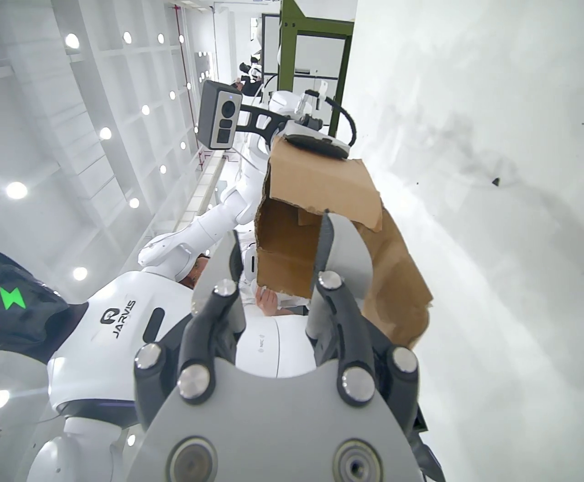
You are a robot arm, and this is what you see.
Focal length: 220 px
please estimate depth for the surface at (272, 112)
Answer:
~11.5 in
is the surface at (464, 329) more distant from the lens than the surface at (350, 239)
Yes or no?
Answer:
yes
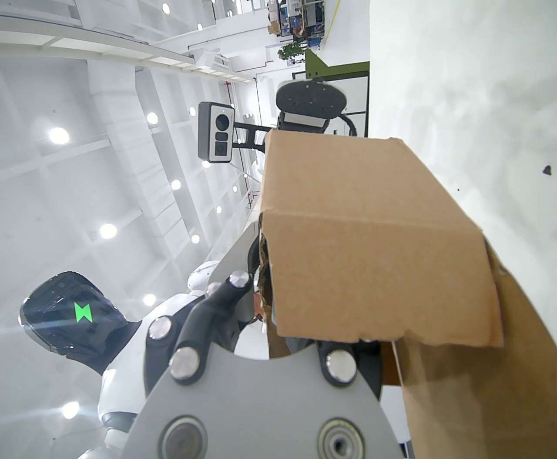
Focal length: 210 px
please estimate depth for the surface at (194, 59)
Answer:
~174.6 in
is the surface at (447, 178) more distant from the lens than the surface at (187, 78)
Yes or no?
Answer:
no
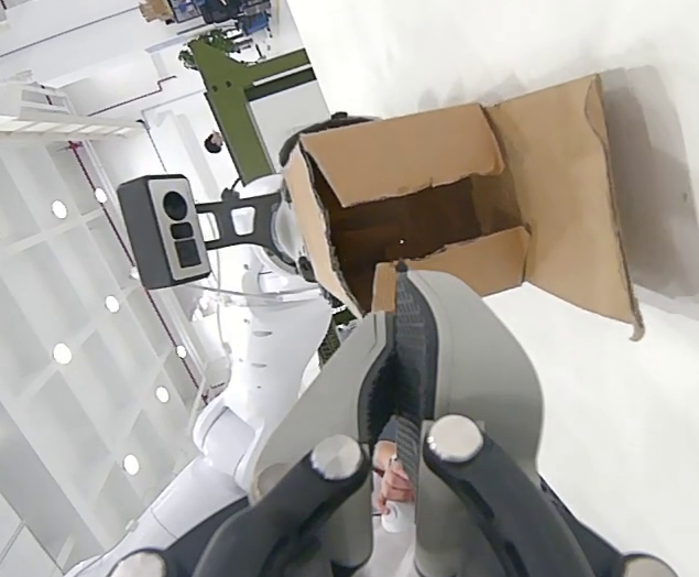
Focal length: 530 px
please estimate depth for the surface at (676, 61)
Answer:
~4.3 in
is the surface at (324, 400) more distant from the lens than the surface at (69, 442)
Yes or no?
Answer:
no
